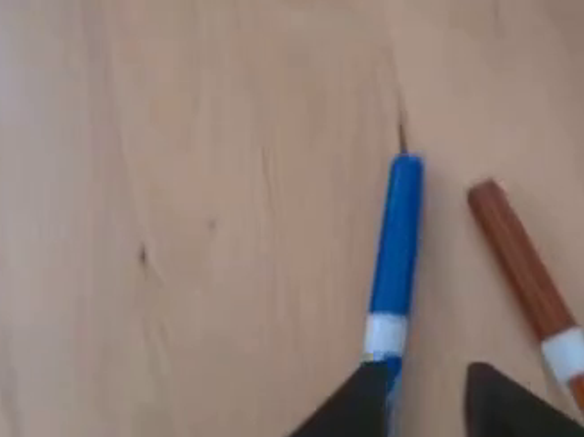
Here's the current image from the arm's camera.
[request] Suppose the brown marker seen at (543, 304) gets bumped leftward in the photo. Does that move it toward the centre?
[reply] yes
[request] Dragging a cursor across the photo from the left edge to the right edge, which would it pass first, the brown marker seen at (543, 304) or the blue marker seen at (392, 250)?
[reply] the blue marker
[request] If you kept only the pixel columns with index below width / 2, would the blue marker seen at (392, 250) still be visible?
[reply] no
